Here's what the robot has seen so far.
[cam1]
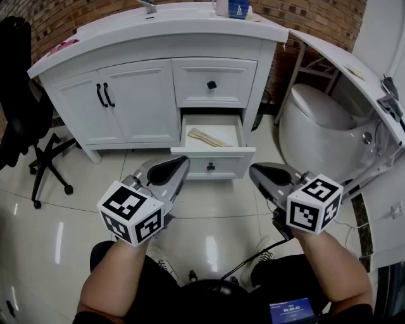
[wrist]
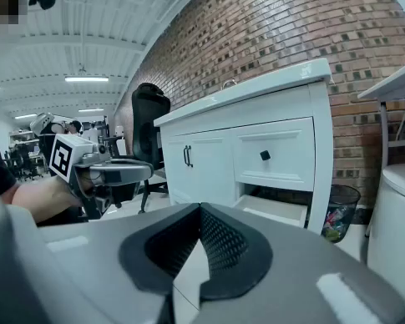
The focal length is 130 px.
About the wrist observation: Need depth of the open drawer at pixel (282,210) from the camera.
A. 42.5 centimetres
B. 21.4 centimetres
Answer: A
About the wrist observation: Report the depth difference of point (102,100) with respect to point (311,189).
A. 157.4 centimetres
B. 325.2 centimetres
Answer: B
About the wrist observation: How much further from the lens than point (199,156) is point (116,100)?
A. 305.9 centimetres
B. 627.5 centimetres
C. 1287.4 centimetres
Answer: A
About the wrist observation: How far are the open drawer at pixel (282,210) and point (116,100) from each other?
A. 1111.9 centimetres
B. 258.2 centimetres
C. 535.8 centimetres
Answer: C
